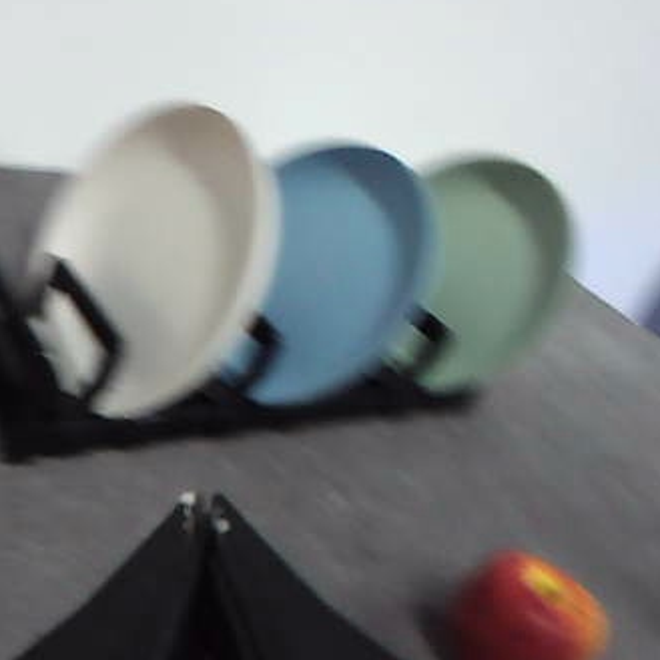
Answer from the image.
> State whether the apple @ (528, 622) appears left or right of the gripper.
right
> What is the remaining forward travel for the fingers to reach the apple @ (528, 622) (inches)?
10.4
